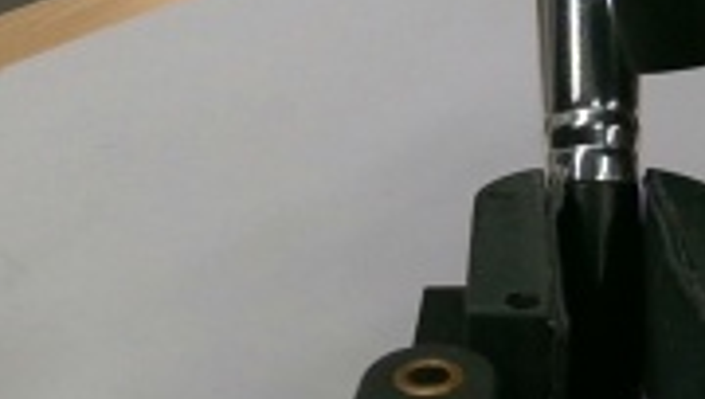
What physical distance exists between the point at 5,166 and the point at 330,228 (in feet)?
0.473

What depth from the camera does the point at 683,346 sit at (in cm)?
7.3

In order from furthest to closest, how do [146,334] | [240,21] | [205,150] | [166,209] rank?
[240,21]
[205,150]
[166,209]
[146,334]

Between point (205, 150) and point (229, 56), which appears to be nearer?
point (205, 150)

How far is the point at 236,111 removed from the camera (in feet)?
1.250

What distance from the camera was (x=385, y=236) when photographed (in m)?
0.310

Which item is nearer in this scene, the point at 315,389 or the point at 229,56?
the point at 315,389

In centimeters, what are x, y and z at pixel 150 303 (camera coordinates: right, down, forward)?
(-6.6, 3.5, 30.3)

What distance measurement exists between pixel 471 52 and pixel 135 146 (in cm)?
15.1

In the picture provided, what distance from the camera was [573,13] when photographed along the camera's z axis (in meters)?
0.090

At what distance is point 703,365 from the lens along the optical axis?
0.223 ft

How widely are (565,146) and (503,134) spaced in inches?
10.18

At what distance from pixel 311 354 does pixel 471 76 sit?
16.0cm

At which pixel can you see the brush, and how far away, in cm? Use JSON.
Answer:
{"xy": [581, 21], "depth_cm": 8.9}

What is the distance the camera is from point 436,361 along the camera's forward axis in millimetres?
68

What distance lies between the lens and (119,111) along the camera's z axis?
0.393 m

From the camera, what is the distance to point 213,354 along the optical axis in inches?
11.11

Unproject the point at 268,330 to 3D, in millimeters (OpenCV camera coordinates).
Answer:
(-26, 43, 286)
